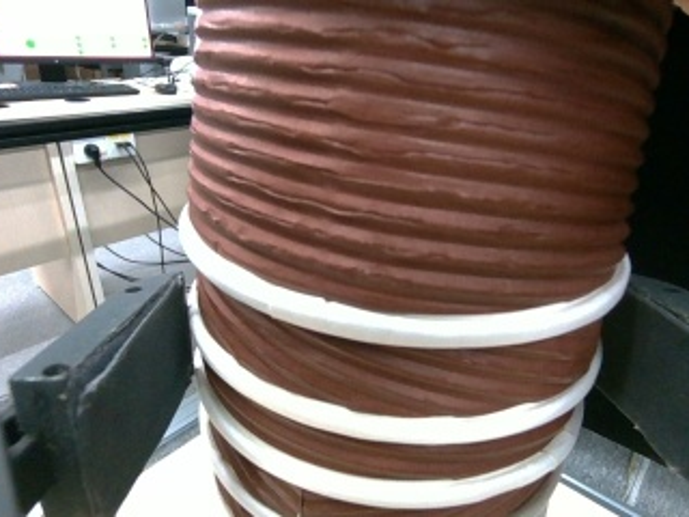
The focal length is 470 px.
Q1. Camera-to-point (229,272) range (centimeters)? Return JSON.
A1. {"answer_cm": 6.3}

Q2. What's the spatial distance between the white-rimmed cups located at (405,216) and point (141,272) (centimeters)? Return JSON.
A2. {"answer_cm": 199.4}

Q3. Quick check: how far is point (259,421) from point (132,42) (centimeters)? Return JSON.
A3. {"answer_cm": 183.4}

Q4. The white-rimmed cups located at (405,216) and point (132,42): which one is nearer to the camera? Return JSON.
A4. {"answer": "white-rimmed cups located at (405,216)"}

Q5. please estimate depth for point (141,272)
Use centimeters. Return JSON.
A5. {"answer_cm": 187.3}

